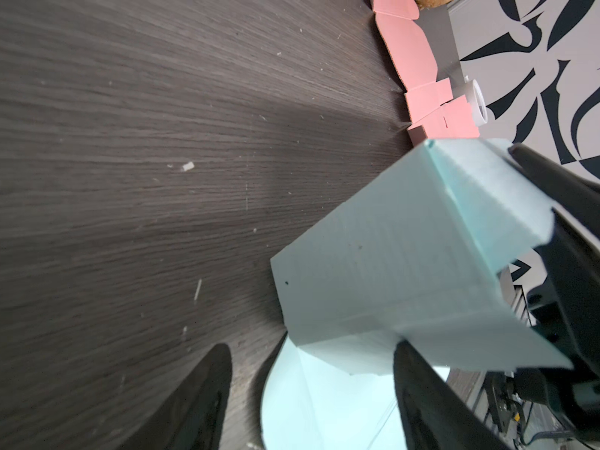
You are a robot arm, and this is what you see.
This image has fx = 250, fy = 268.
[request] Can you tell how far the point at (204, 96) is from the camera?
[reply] 14.0 cm
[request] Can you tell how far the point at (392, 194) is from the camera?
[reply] 8.5 cm
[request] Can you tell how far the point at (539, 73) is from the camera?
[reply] 54.4 cm
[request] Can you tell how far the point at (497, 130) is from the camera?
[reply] 61.4 cm
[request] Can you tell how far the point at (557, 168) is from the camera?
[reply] 9.4 cm
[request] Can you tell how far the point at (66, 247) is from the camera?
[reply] 9.6 cm
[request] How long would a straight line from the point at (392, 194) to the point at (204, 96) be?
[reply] 11.6 cm
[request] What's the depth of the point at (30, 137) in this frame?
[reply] 9.4 cm
